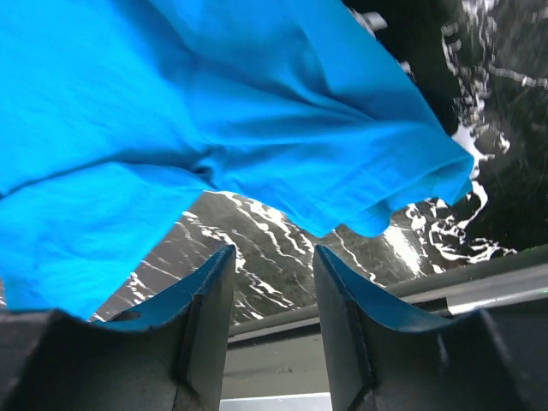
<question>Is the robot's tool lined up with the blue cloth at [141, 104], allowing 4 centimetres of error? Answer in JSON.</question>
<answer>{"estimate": false}</answer>
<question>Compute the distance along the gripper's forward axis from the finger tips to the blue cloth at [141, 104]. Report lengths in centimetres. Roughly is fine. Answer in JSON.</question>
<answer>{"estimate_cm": 11}</answer>
